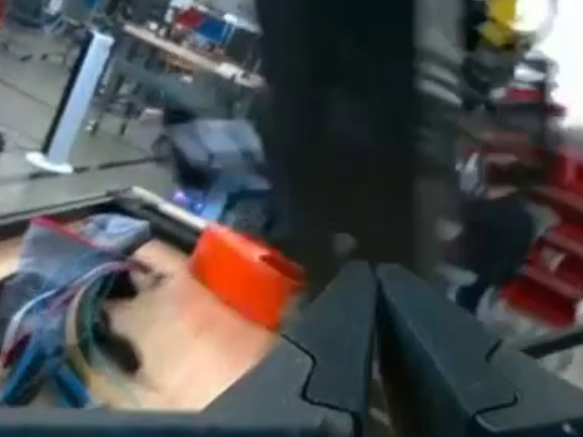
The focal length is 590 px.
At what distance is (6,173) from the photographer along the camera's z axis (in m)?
2.694

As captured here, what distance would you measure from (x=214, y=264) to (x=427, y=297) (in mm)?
639

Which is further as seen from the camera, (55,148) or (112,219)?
(55,148)

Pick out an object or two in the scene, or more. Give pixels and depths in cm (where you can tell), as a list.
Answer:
- cables (48, 337)
- orange tape roll (246, 272): 69.0 cm

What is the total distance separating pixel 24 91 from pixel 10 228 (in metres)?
3.745

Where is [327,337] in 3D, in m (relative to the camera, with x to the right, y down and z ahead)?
(0.004, 0.015, 0.074)

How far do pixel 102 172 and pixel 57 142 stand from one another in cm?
27.4

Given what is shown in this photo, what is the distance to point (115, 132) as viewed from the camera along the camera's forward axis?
12.612 ft

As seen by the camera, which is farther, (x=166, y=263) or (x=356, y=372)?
(x=166, y=263)

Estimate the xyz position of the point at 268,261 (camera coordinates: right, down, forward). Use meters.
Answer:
(-0.026, 0.049, 0.698)

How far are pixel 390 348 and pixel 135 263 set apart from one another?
0.548 m

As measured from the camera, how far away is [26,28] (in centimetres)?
428.9

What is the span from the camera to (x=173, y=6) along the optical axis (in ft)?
14.052

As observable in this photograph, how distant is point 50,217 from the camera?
645 mm

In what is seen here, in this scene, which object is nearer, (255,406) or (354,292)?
(255,406)

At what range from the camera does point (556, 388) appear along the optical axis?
0.199 ft

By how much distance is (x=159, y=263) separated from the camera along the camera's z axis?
70.0 centimetres

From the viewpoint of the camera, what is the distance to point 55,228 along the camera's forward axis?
1.858 ft
